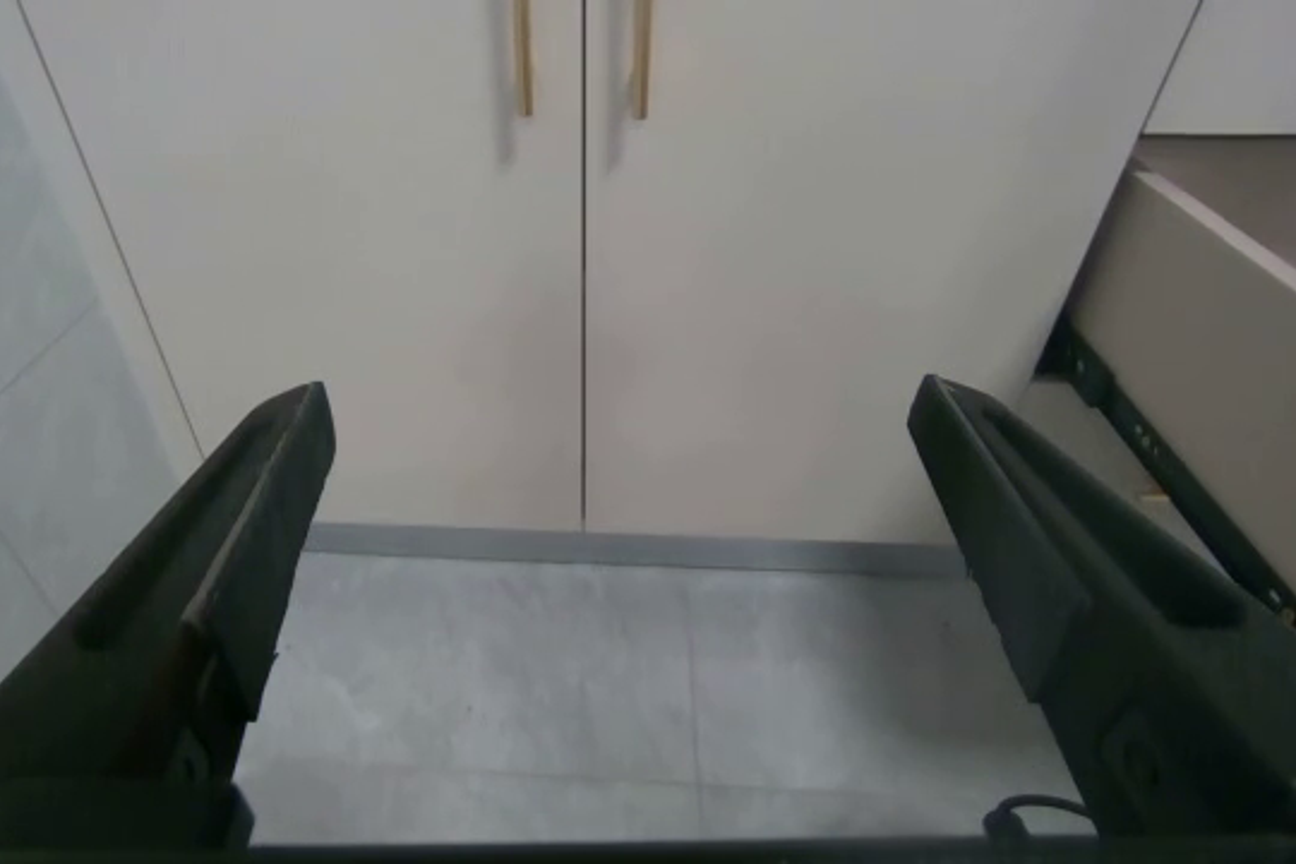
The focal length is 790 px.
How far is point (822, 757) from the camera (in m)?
0.82
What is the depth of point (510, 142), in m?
0.60
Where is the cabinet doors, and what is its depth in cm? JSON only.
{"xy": [572, 241], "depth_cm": 65.8}
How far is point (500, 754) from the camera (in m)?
0.81
